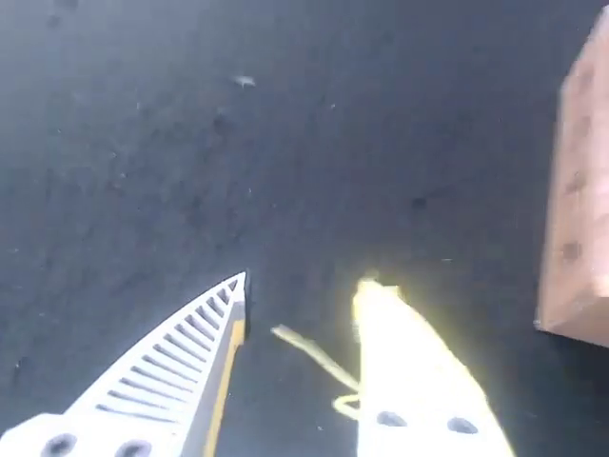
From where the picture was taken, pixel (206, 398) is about 87mm away.
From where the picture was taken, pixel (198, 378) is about 88mm away.
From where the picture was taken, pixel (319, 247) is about 233mm away.
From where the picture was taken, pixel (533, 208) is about 226mm away.
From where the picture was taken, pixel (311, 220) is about 242mm away.
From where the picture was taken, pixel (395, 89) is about 292mm away.
